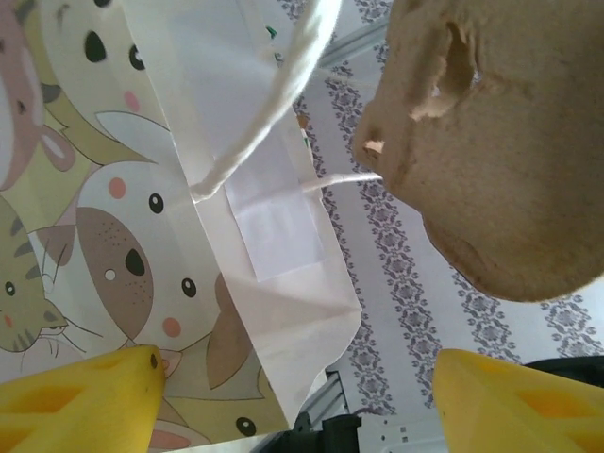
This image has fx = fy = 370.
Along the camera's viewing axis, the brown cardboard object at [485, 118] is 81 millimetres out.
